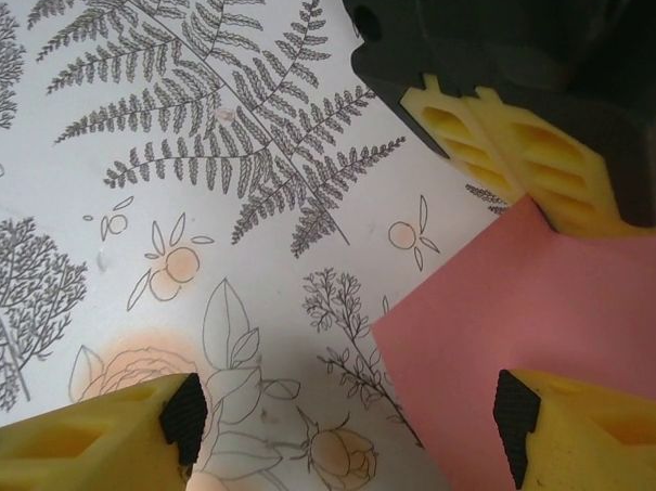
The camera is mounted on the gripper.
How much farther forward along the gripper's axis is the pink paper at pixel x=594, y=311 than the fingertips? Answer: 3.0 cm.
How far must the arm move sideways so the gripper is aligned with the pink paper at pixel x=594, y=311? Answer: 7.1 cm to the right.
